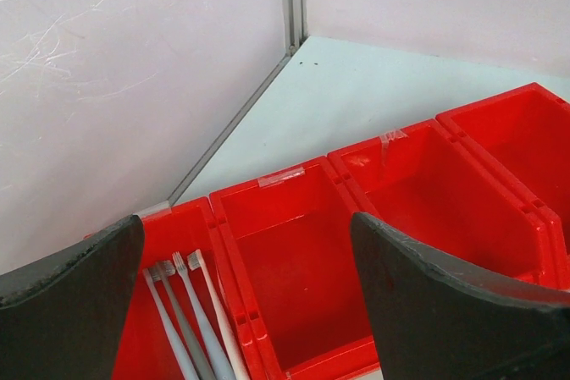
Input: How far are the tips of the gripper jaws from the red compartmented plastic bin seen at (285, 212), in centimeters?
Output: 24.2
